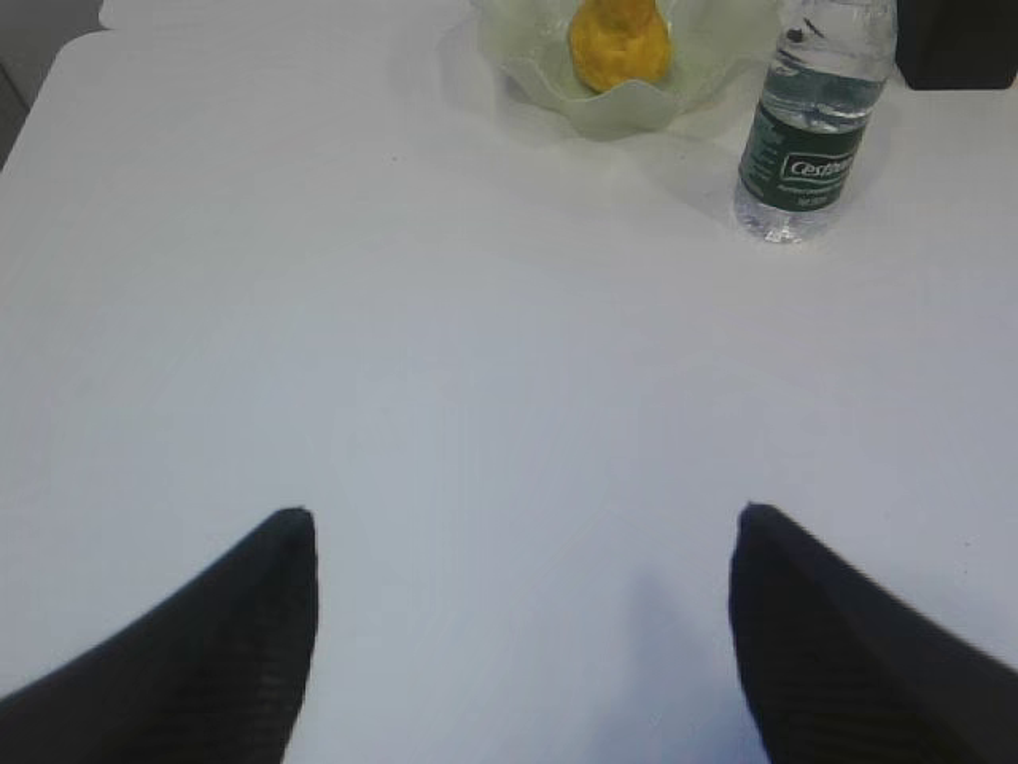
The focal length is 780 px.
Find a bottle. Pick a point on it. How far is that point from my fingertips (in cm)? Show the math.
Where the fingertips would meet: pixel (524, 562), depth: about 12.0 cm
Bottle: pixel (832, 62), depth: about 38.2 cm
Forward = object depth - fingertip depth = 38.2 - 12.0 = 26.2 cm
Right of the fingertips: about 15.4 cm
Down from the fingertips: about -17.4 cm
Distance = sqrt(forward^2 + right^2 + down^2) = sqrt(26.2^2 + 15.4^2 + (-17.4)^2) = 35.0 cm
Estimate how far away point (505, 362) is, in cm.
41.4
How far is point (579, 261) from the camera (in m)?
0.459
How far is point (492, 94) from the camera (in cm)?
56.6
